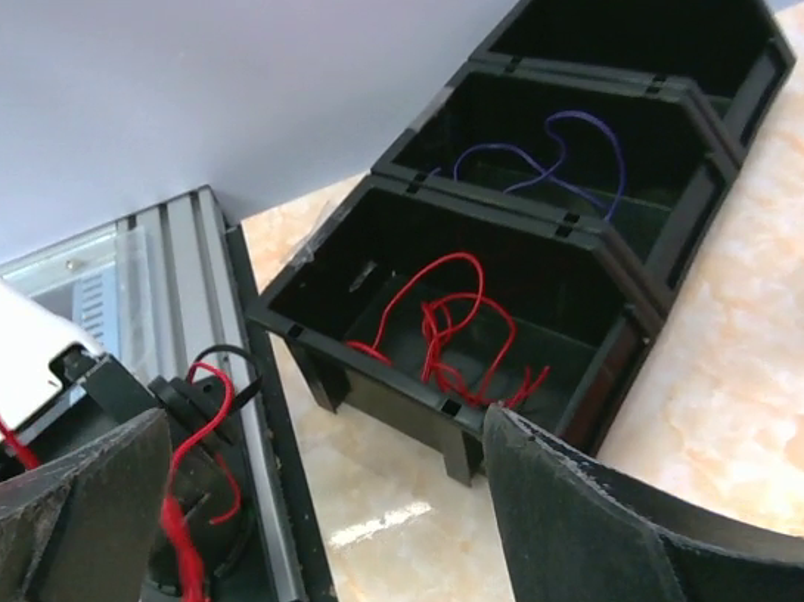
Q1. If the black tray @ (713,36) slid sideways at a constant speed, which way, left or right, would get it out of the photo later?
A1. left

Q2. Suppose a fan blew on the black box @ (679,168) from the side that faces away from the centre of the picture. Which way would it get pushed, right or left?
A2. left

